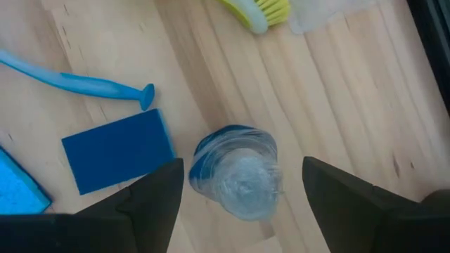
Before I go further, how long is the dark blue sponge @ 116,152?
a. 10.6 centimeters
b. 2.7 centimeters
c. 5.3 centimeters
a
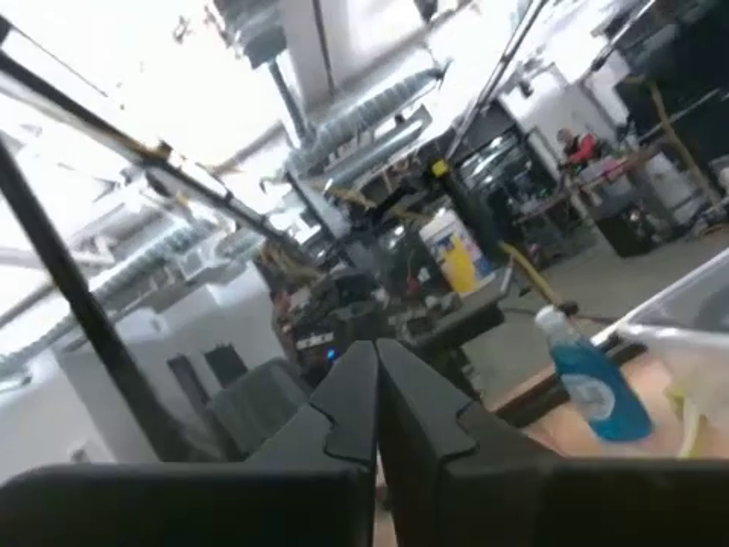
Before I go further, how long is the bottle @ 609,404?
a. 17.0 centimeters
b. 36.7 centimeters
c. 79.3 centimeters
a
